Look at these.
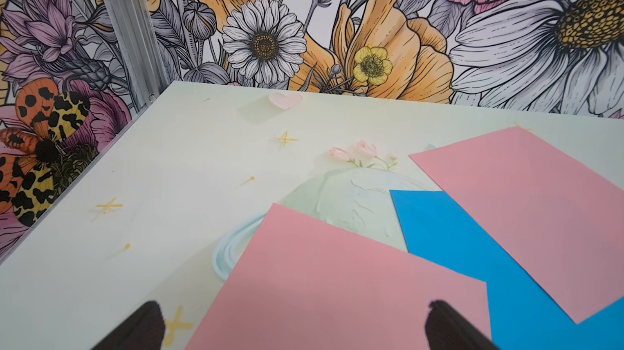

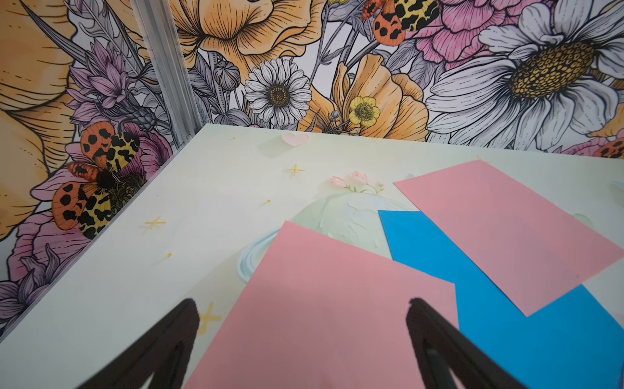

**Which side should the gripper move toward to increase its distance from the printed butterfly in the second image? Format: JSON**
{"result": "right"}

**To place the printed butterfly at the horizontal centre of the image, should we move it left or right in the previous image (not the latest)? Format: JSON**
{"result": "right"}

